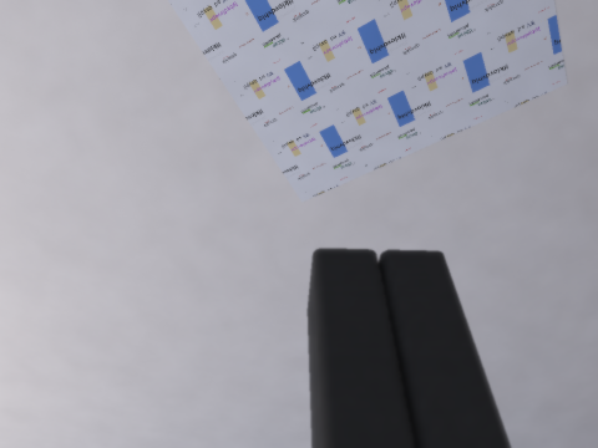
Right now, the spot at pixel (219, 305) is 14.9 inches from the gripper tips.
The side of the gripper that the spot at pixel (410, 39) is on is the right.
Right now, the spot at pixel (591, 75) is 12.1 inches from the gripper tips.
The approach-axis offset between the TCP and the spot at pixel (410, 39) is 9.2 inches.
